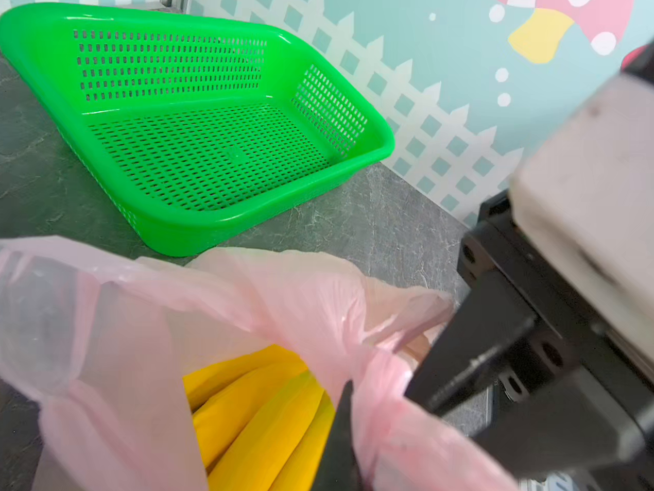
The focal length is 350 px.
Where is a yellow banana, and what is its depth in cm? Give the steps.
Pixel: (243, 474)
Edges: (241, 432), (286, 461)
Span in the image = √((286 - 241)² + (461 - 432)²) = 54 px
Physical span ≈ 3.4 cm
Depth = focal length · physical span / span in the image = 350 · 3.4 / 54 = 22.0 cm
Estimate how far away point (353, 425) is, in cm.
7.7
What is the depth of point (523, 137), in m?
0.60
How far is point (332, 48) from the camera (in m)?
0.62
